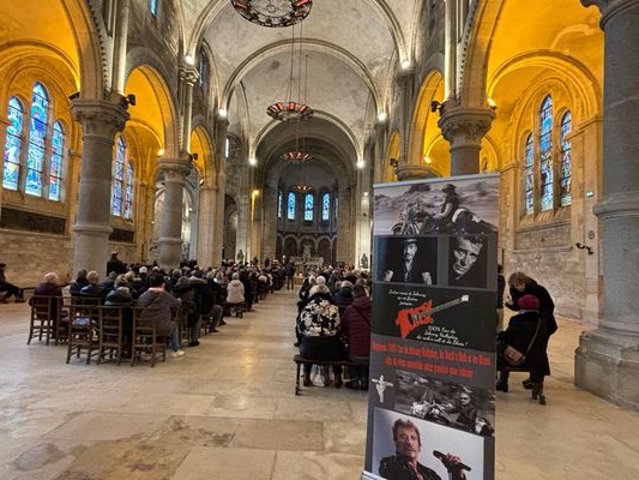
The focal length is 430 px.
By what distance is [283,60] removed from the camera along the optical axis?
88.1 feet

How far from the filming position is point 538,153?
48.6ft

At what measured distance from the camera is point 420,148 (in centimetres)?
1519

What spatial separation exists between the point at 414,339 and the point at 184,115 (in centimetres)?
1617

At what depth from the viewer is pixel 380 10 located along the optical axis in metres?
17.4

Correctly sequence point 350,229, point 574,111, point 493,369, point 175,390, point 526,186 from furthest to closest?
point 350,229
point 526,186
point 574,111
point 175,390
point 493,369

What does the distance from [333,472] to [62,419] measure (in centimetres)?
251

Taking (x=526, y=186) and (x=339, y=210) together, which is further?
(x=339, y=210)

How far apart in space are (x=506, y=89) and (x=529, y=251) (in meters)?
5.59

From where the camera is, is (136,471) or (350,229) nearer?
(136,471)

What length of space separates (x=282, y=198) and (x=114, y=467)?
1706 inches

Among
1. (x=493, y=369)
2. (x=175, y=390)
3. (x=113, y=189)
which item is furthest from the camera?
(x=113, y=189)

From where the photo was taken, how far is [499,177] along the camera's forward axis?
7.83ft

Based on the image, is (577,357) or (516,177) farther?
(516,177)

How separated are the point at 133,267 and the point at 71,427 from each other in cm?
1168

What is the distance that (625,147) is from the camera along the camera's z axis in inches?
190

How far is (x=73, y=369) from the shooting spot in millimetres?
5527

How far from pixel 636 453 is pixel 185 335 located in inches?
271

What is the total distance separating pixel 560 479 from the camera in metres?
3.01

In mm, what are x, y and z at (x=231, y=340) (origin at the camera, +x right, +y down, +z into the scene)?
(-1679, 1916, 8106)

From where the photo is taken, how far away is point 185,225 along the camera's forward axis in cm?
3360

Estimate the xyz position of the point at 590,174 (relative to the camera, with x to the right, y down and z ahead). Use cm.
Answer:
(728, -176, 1166)

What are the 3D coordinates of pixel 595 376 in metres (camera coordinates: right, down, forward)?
(3.16, 1.56, 4.98)
